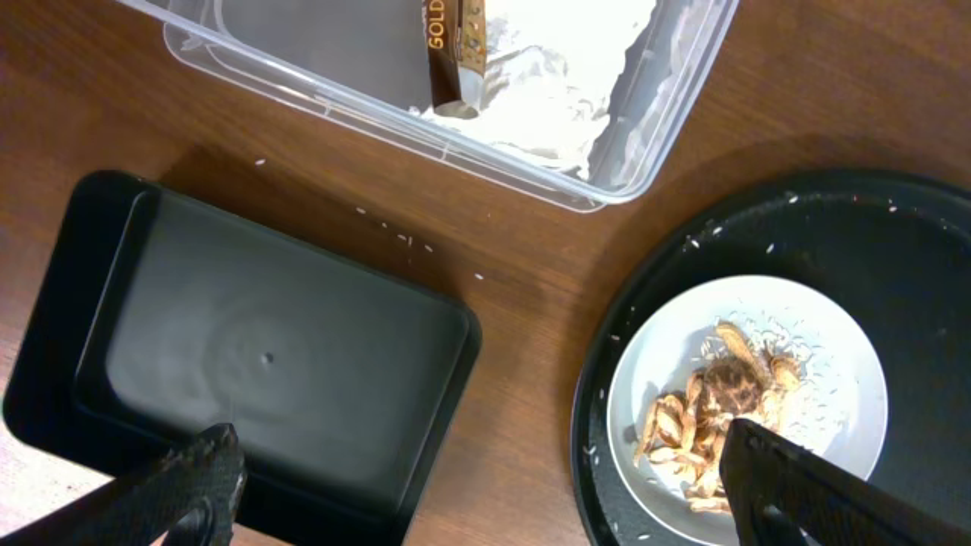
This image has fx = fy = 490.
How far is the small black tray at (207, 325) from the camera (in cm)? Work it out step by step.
Real span: about 27.7 cm
Edge pixels: (39, 295), (439, 444)
Apparent span = sqrt((439 - 39)^2 + (444 - 295)^2) = 427 px
Depth = focal length * real span / apparent span = 490 * 27.7 / 427 = 31.8 cm
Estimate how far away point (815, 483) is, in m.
0.070
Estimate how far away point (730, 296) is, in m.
0.336
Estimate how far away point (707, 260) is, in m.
0.342
